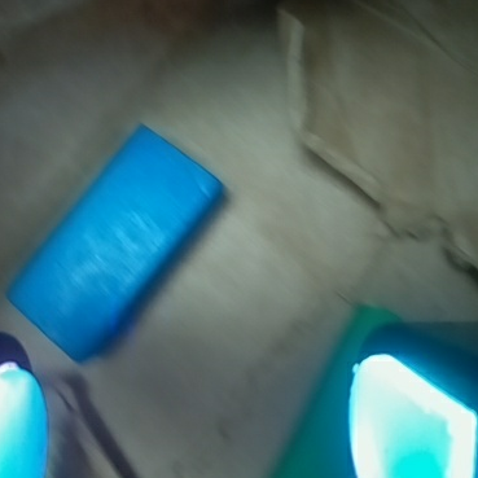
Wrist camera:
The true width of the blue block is 2.9 cm.
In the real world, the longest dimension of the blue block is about 6.0 cm.
